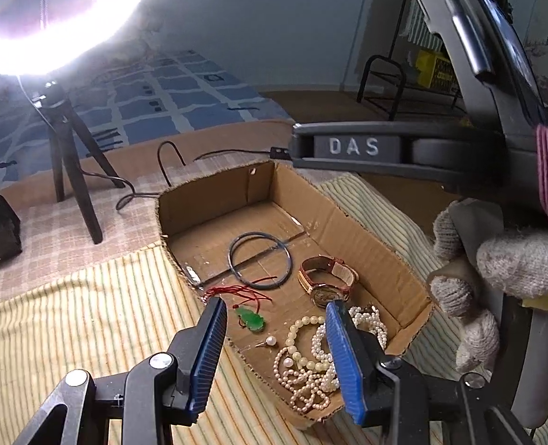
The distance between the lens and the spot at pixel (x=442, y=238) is 12 centimetres.
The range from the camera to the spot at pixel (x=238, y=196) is 37 centimetres.
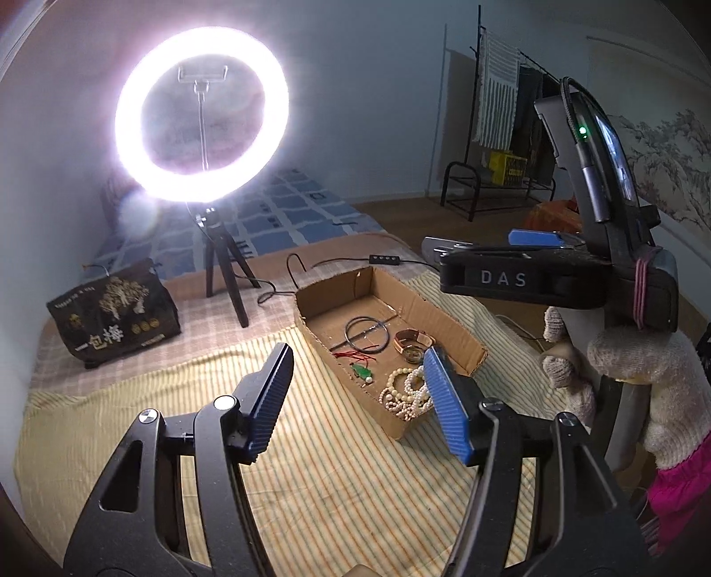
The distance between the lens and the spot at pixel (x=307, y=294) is 44 centimetres.
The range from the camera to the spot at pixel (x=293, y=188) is 120 centimetres.
